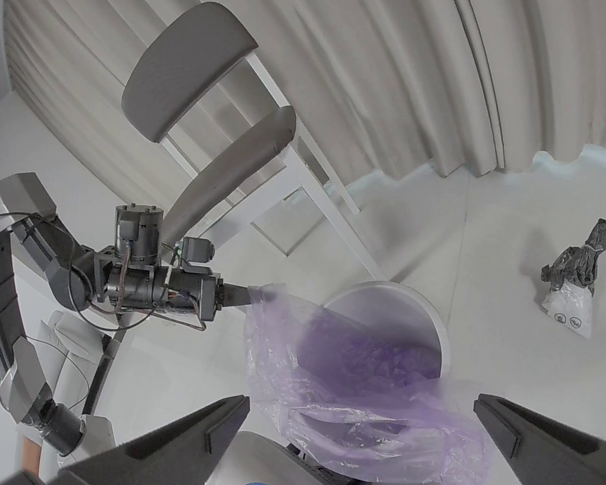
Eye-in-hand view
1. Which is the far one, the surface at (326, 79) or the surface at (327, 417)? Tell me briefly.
the surface at (326, 79)
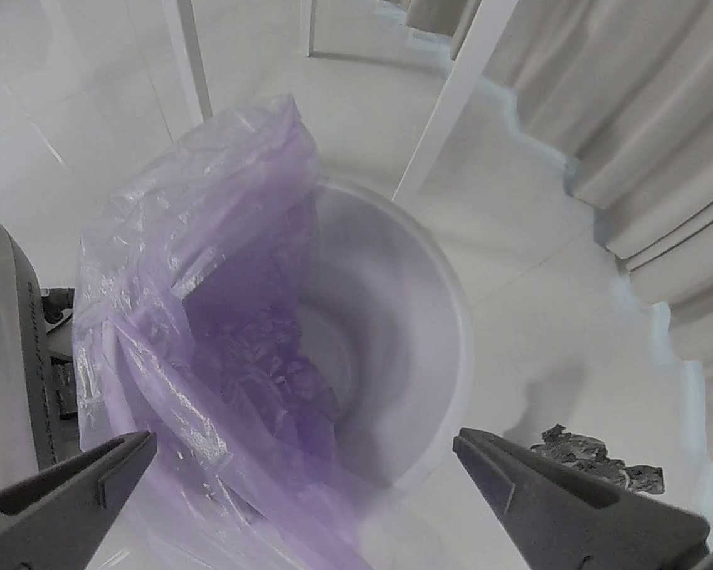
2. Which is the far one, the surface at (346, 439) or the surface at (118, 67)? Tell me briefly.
the surface at (118, 67)
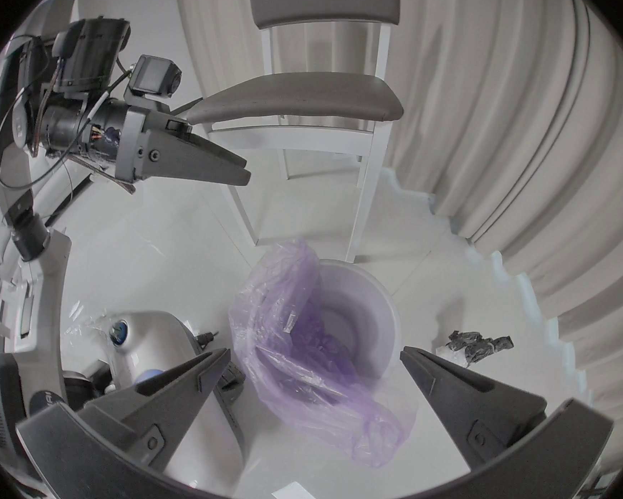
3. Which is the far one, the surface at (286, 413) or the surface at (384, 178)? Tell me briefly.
the surface at (384, 178)
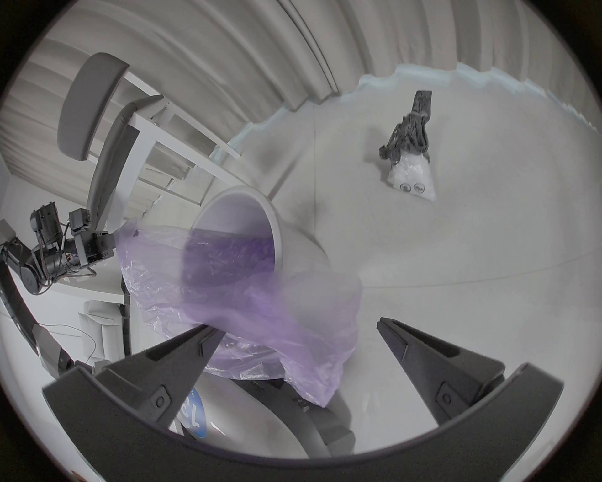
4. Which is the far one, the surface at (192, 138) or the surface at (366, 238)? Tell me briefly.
the surface at (192, 138)
